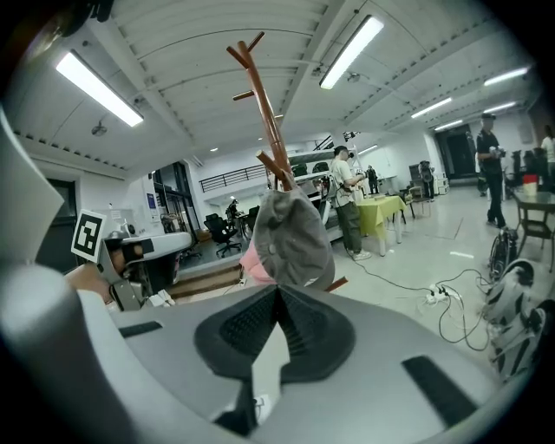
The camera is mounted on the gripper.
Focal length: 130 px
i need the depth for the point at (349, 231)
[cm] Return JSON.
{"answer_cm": 167}
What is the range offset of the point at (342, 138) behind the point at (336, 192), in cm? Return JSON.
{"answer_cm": 111}
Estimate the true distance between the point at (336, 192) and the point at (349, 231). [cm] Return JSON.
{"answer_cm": 56}
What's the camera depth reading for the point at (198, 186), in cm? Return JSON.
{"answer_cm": 466}
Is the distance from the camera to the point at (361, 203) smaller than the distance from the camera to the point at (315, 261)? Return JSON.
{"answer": false}
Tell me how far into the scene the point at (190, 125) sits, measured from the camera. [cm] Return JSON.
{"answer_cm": 166}
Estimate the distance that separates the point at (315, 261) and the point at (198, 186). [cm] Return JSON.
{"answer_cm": 573}
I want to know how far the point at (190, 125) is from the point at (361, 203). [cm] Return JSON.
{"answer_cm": 303}
